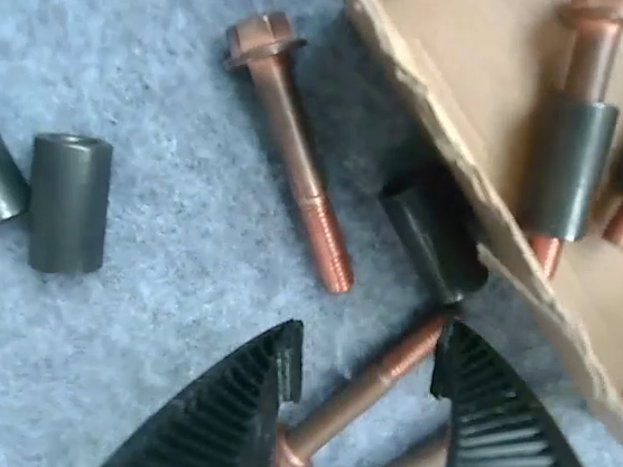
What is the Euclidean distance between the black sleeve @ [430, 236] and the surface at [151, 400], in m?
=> 0.100 m
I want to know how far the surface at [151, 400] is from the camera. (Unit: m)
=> 0.161 m
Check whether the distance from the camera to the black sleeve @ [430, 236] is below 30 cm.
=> Yes
